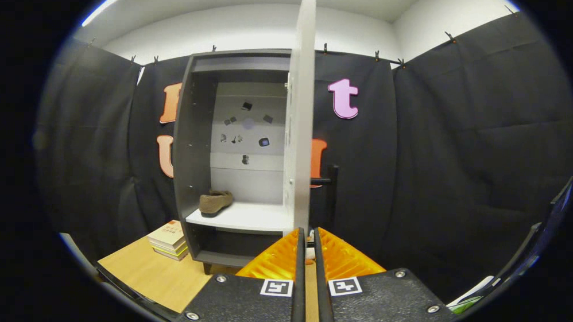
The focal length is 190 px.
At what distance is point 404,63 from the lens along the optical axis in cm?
90.8

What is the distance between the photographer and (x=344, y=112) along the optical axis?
38.95 inches

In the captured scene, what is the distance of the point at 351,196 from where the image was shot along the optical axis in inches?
39.18

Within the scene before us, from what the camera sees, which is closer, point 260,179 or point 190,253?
point 190,253

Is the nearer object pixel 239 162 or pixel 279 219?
pixel 279 219

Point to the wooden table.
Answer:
(156, 276)

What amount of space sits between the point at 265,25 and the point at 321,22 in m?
0.47

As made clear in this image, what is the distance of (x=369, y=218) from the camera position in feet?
3.24

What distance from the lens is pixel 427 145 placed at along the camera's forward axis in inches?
31.73

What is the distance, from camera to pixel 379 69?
967 millimetres

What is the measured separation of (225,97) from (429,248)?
54.18 inches

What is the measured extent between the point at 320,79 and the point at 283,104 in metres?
0.40

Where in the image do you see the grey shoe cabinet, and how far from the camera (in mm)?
(190, 155), 584 mm

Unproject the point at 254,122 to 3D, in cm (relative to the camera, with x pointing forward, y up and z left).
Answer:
(79.0, 18.8, 14.2)

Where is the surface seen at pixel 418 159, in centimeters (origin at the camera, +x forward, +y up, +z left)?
(86.6, 0.1, -73.5)

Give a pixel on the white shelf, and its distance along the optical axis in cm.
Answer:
(245, 217), 59.7 cm

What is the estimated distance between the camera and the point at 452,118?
2.084 feet

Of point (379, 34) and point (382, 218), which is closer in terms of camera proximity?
point (382, 218)

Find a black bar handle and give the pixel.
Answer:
[329,181]

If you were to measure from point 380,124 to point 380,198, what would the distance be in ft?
1.65

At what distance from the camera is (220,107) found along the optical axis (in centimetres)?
77.8
